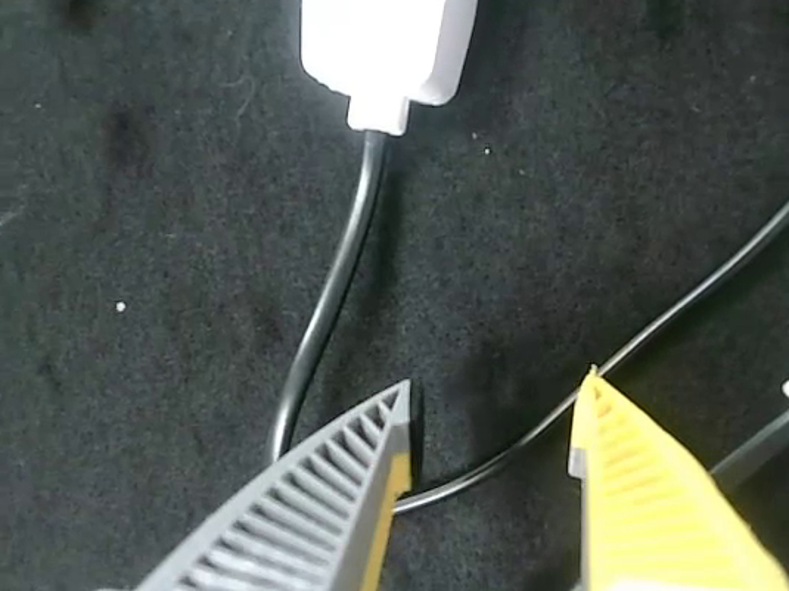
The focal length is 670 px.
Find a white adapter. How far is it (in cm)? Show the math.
Location: (387, 19)
Opposite edges: (301, 44), (466, 44)
Size in the image = 466 - 301 = 165 px
True size: about 3.2 cm
Distance = focal length * true size / size in the image = 670 * 3.2 / 165 = 13.0 cm
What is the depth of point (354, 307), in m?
0.146
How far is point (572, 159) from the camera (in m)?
0.132
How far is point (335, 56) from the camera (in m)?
0.129
